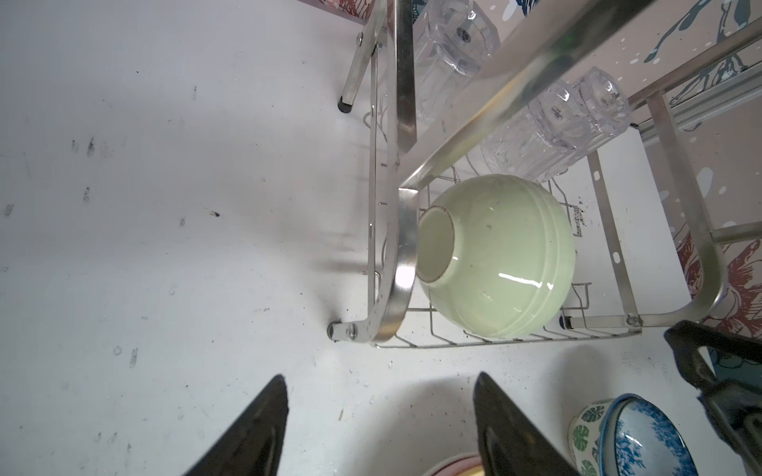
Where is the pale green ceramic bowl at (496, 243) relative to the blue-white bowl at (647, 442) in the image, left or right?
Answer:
Left
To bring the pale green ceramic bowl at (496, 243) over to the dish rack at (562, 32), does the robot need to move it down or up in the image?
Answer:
Up
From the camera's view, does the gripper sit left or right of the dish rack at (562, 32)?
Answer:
Left
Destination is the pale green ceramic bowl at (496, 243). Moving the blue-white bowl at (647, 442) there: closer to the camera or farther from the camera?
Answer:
Closer
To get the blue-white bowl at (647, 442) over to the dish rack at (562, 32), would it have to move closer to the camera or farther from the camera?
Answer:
Closer
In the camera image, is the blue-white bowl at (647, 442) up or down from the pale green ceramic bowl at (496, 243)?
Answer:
Down
